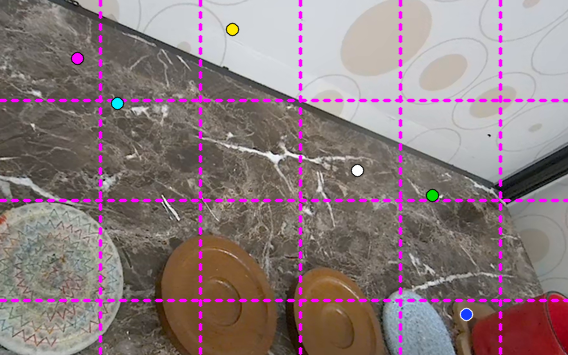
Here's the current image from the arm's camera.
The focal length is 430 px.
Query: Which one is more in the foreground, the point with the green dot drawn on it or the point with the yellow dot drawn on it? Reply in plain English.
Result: That would be the point with the yellow dot drawn on it.
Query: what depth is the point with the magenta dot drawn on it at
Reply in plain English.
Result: 0.389 m, roughly.
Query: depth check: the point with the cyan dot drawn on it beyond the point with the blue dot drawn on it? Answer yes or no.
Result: No.
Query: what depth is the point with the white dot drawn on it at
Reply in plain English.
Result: Roughly 0.594 m from the viewpoint.
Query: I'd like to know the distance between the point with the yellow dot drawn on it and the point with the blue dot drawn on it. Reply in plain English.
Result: approx 0.426 m
